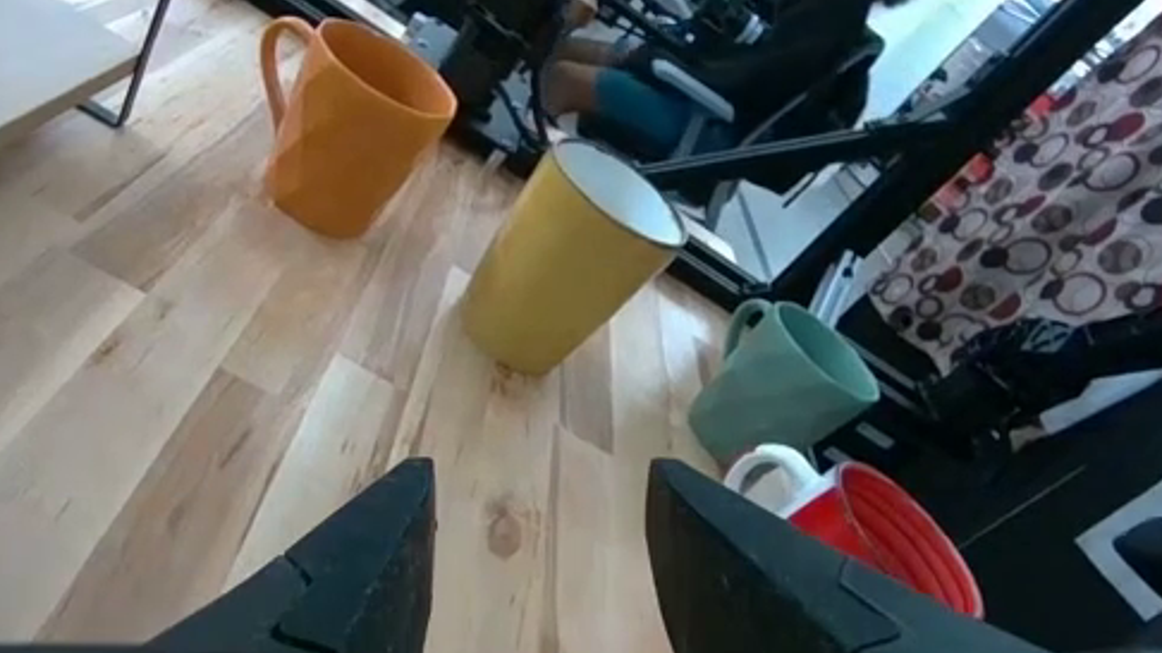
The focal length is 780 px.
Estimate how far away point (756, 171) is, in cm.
67.9
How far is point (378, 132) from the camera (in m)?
0.417
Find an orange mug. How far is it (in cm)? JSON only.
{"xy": [367, 116], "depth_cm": 40.9}
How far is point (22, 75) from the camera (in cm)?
33.6
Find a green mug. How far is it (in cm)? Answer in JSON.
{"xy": [797, 386], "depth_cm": 48.8}
